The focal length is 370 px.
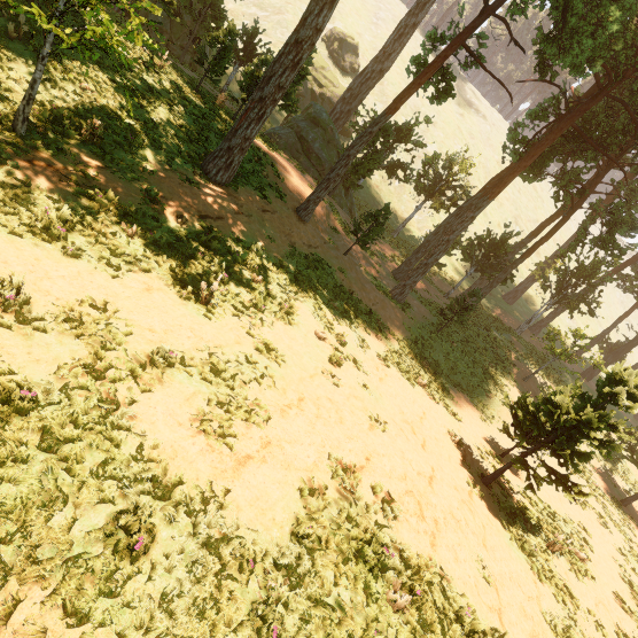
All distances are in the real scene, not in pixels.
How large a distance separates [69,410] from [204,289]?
212 inches

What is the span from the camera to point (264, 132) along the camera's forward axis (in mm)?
29281

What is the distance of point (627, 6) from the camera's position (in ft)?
44.9

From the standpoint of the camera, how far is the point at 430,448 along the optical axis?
12688mm

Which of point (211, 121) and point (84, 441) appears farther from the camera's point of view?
point (211, 121)

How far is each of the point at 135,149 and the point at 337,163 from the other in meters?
9.39

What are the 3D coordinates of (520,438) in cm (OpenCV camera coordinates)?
(720, 430, 1328)

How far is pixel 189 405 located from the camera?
658 cm

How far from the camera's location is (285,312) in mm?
11989

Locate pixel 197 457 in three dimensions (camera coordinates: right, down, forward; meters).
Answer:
(-1.95, 2.22, 5.86)

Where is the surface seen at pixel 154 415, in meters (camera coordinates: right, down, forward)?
(-2.69, 1.58, 5.92)

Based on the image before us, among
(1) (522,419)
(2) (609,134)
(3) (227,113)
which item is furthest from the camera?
(2) (609,134)

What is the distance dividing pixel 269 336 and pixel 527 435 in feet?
43.9

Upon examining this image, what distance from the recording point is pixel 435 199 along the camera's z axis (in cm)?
3413

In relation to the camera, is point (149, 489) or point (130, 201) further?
point (130, 201)

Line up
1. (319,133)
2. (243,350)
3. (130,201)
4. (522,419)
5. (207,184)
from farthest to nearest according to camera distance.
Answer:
(319,133)
(207,184)
(522,419)
(130,201)
(243,350)

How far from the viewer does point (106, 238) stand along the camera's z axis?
8860 millimetres

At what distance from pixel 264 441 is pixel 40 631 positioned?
4079mm

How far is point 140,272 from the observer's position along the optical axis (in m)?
8.85

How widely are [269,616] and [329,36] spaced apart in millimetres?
57815

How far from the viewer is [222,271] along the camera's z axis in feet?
35.7

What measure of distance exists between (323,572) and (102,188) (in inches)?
411

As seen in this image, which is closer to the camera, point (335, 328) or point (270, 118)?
point (335, 328)
